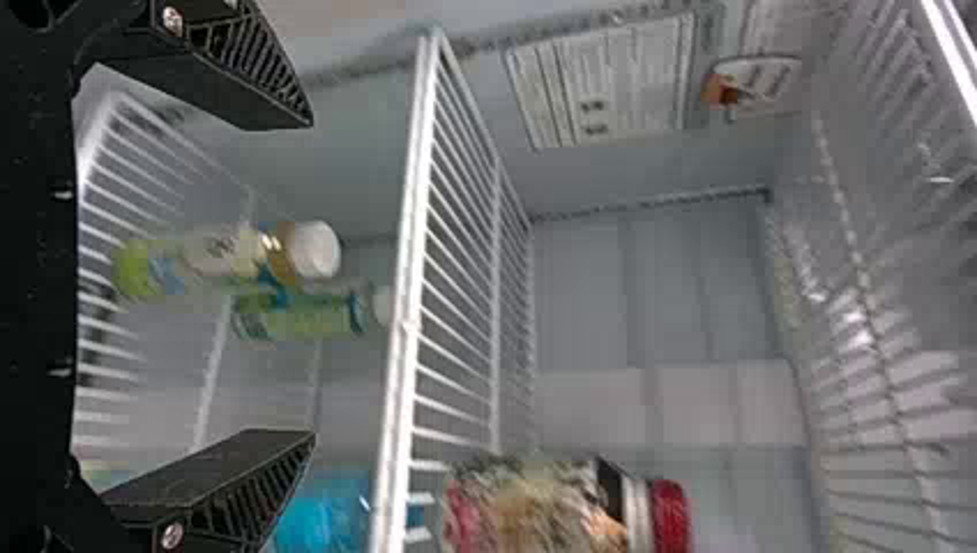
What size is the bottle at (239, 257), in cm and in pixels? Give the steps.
Actual size ~ 18.7 cm
Edge pixels: (113, 268), (340, 250)
Apparent size = sqrt((340 - 113)**2 + (268 - 250)**2) = 228 px
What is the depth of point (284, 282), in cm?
37.4
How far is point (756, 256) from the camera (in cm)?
57.3
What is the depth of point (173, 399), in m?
0.45
